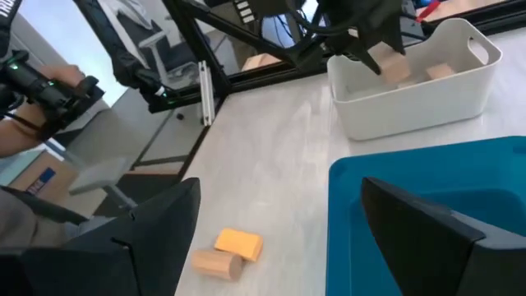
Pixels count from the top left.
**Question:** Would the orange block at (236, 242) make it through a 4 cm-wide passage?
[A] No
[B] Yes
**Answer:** B

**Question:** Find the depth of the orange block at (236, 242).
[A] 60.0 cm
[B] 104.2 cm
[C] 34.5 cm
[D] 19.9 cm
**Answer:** C

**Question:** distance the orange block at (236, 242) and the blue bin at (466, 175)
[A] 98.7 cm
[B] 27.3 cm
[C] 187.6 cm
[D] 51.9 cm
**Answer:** B

